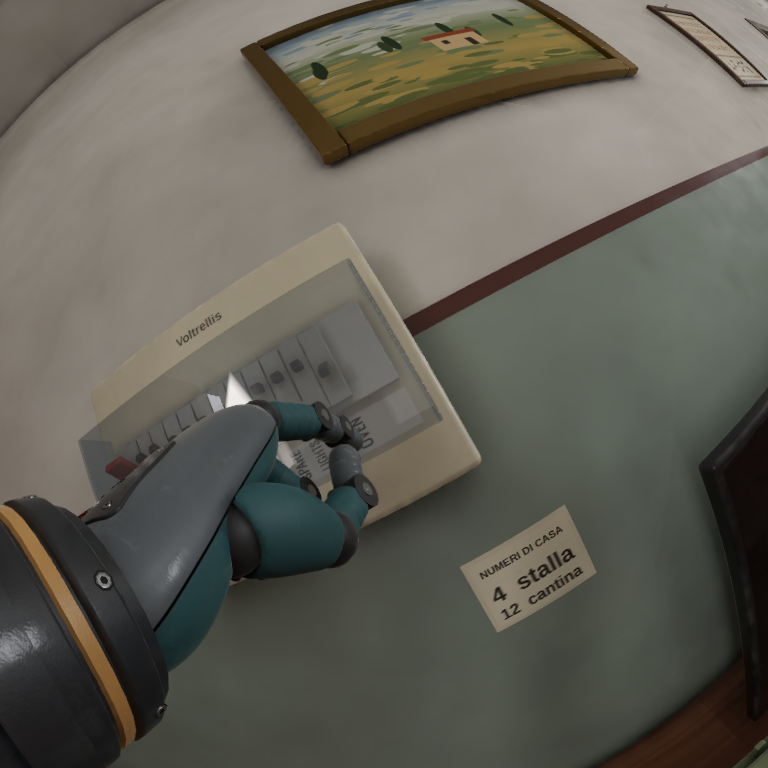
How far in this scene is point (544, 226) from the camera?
0.369 metres

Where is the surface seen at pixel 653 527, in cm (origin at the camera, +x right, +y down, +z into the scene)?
(29.1, 15.5, 30.6)

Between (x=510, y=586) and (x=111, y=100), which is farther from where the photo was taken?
(x=111, y=100)

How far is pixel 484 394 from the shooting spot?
0.347 m

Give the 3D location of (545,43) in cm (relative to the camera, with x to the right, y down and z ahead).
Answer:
(28.9, -60.9, 41.7)

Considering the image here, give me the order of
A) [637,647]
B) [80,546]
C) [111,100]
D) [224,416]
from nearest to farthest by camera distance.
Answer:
[80,546] < [224,416] < [637,647] < [111,100]

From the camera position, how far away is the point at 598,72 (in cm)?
38.3

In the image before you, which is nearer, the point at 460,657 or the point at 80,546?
the point at 80,546

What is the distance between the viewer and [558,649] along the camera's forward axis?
0.295 meters

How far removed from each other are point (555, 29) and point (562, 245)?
0.552 metres

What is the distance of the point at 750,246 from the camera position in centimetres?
33.7

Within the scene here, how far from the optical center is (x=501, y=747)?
27.6 cm

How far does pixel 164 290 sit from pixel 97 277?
0.159m

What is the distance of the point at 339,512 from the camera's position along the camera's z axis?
13.0 centimetres

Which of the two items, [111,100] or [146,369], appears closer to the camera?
[146,369]

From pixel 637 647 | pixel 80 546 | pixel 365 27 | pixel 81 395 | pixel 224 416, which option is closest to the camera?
pixel 80 546

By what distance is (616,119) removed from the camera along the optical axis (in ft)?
1.271

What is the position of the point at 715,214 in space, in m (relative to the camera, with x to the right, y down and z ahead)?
(0.489, -0.250, 0.349)

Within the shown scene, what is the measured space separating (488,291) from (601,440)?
0.192 meters

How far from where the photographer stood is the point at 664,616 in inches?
11.18

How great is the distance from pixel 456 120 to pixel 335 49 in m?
0.286

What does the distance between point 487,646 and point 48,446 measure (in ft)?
2.116

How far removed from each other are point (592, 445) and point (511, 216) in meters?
0.264
